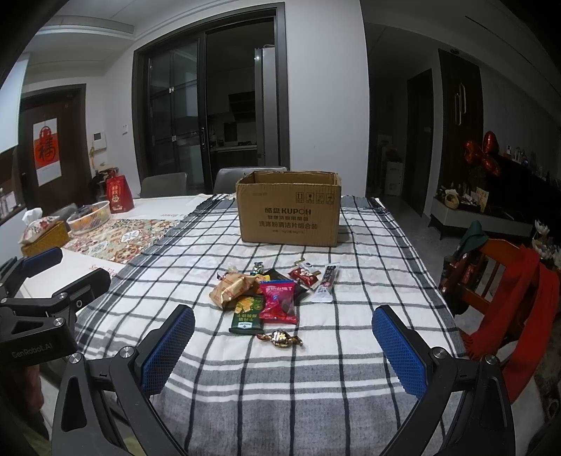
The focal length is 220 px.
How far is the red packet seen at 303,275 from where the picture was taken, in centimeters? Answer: Approximately 38.9 centimeters.
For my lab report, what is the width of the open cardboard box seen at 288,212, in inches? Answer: Approximately 9.2 inches.
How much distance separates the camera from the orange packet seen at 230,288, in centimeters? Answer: Approximately 33.7 centimeters.
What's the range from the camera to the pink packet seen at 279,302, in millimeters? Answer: Approximately 320 millimeters.
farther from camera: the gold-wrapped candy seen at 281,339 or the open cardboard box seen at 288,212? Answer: The open cardboard box.
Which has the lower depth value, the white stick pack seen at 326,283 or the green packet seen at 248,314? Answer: The green packet.
